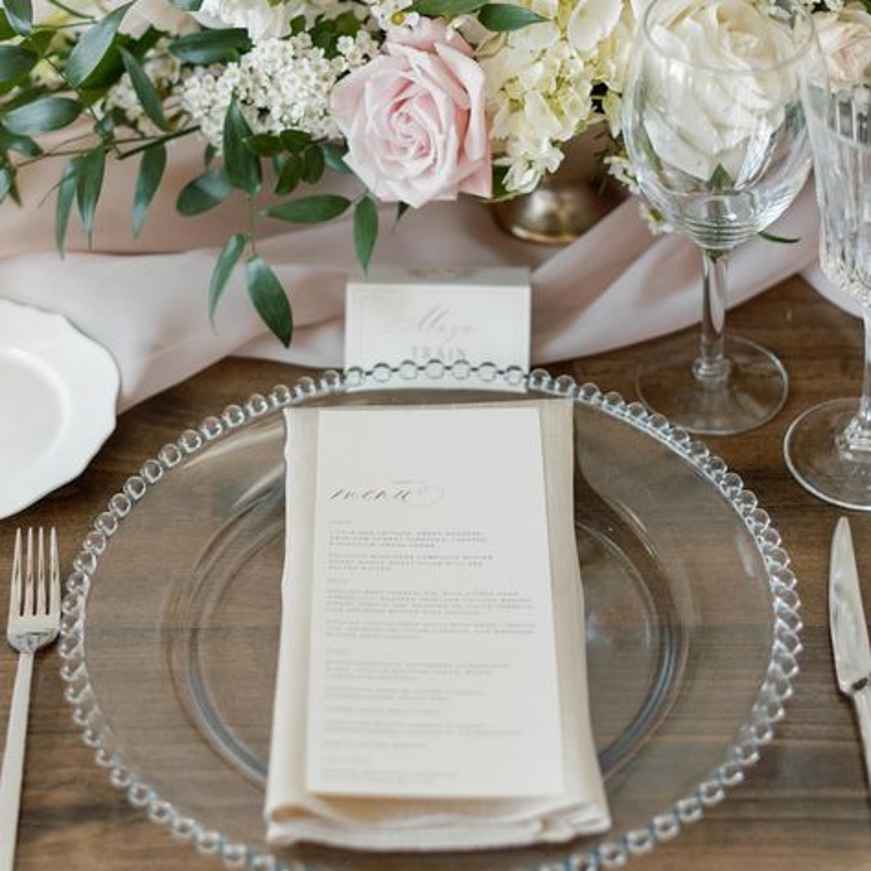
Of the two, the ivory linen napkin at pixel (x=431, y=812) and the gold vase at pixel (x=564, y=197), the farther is the gold vase.
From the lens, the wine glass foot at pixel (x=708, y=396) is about 1161 millimetres away.
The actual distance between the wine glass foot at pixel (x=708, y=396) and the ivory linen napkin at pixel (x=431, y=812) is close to 339 millimetres.
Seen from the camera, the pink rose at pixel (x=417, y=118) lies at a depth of 1051 millimetres.
